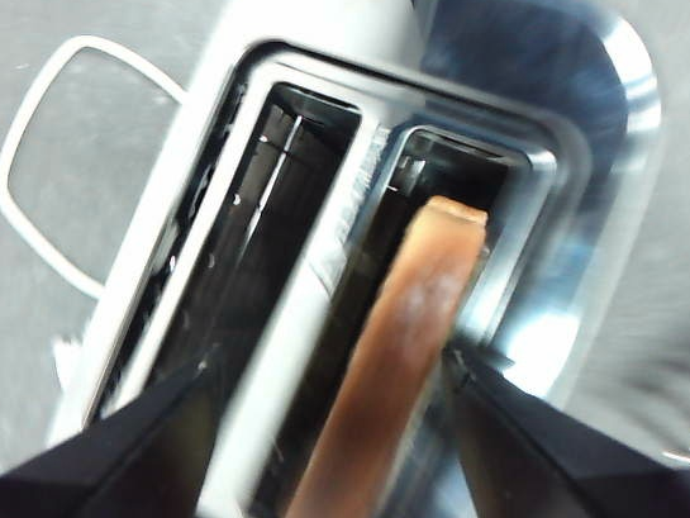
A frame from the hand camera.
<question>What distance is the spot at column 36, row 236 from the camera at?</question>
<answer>46.4 cm</answer>
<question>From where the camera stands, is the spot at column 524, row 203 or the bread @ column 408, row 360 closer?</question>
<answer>the bread @ column 408, row 360</answer>
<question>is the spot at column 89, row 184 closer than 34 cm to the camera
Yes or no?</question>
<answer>no</answer>
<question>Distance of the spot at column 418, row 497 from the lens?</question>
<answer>18.0 cm</answer>
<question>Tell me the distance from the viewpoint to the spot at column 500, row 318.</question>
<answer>17.6 cm</answer>
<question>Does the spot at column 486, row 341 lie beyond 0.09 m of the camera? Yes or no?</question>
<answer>yes</answer>
